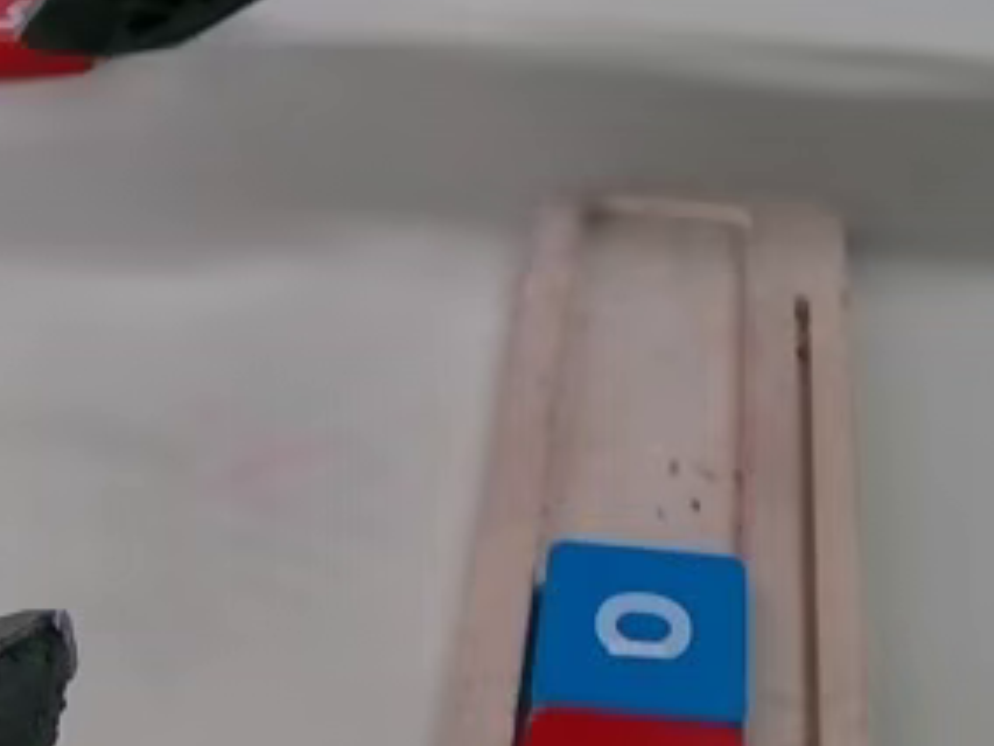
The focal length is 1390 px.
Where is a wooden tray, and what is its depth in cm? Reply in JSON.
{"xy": [673, 397], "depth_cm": 24.1}
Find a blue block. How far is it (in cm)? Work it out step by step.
Location: (642, 625)
Opposite edges: (538, 624), (747, 640)
Apparent size = √((747 - 538)² + (640 - 624)²) = 210 px
Actual size ≈ 3.0 cm
Depth = focal length · actual size / apparent size = 1390 · 3.0 / 210 = 19.9 cm
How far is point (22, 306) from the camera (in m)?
0.263
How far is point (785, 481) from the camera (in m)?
0.225
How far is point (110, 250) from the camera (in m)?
0.273
